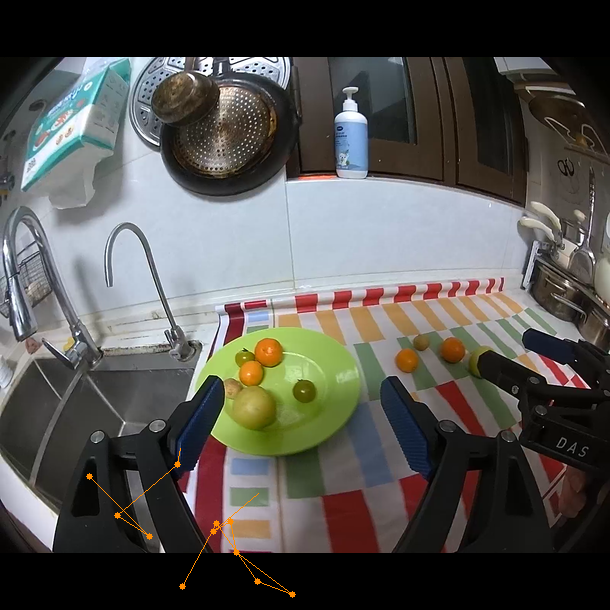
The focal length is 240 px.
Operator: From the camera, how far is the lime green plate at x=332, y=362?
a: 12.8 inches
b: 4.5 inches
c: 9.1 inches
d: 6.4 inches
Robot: a
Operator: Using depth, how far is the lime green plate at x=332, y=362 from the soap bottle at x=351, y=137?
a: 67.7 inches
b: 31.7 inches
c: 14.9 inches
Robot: c
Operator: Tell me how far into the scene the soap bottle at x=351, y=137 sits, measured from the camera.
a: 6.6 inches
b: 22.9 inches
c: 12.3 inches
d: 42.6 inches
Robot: c
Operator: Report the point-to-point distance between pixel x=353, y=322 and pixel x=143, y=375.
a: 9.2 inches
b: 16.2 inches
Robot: b
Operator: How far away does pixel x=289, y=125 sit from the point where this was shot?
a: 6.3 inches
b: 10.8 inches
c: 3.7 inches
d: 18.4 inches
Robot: b
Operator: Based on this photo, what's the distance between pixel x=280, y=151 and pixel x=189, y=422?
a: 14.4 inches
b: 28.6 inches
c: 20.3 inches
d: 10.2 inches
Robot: a
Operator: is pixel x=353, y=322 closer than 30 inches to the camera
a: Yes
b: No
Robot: a
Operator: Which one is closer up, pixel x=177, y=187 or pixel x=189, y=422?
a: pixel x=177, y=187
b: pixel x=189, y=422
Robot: b
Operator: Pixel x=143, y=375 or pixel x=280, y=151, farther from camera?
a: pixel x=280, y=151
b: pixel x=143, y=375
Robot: b
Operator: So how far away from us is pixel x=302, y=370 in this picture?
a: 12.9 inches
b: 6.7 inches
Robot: a
